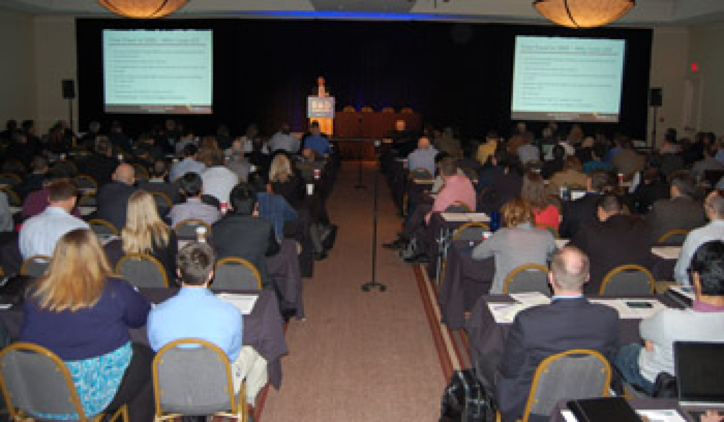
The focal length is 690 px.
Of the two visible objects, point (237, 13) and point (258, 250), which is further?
point (237, 13)

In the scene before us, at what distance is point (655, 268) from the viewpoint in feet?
19.2

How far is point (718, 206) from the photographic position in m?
5.29

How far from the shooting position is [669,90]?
64.4 feet

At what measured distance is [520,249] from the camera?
512 centimetres

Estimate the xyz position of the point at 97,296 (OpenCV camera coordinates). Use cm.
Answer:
(-131, 42, 340)

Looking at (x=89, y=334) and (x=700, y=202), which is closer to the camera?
(x=89, y=334)

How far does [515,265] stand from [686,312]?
6.08 feet

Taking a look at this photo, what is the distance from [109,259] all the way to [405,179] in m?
6.91

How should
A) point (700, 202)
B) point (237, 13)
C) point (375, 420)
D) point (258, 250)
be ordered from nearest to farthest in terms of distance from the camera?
1. point (375, 420)
2. point (258, 250)
3. point (700, 202)
4. point (237, 13)

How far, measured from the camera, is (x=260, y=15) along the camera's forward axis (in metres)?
18.5

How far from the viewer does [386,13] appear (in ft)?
58.2

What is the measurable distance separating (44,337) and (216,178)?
482 centimetres

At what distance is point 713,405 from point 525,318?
34.8 inches

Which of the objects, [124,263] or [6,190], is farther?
[6,190]

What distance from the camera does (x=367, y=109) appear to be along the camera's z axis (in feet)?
62.3

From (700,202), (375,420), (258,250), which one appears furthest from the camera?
(700,202)

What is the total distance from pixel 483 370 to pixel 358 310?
9.25ft

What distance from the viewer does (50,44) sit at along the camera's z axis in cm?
1938

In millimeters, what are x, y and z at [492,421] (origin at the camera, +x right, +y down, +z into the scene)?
(713, 1151, 3766)

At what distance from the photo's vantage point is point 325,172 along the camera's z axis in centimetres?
1202

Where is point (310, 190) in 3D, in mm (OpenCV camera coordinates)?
(-634, -256, 8445)

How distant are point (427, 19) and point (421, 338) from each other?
14208mm
